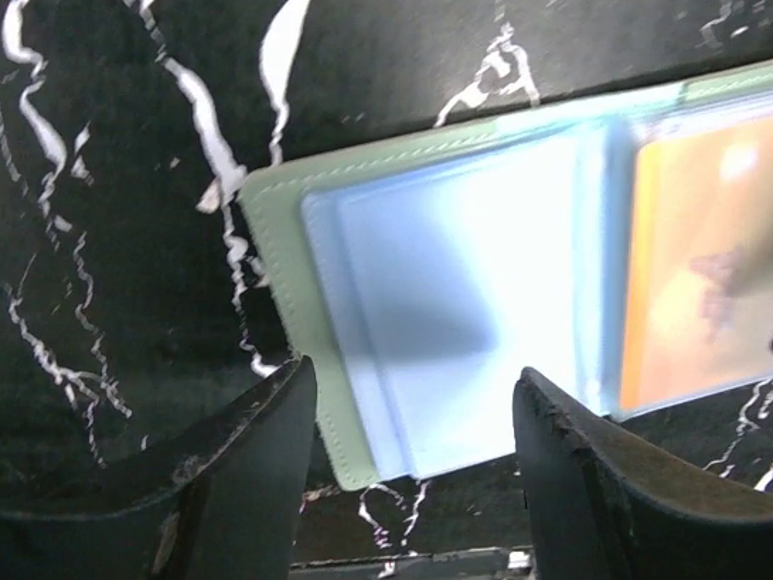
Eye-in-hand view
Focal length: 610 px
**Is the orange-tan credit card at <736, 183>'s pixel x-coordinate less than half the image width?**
no

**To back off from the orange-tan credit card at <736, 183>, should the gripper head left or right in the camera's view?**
left

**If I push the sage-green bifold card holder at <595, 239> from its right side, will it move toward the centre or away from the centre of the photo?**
toward the centre

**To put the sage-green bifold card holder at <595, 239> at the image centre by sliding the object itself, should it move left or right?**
left

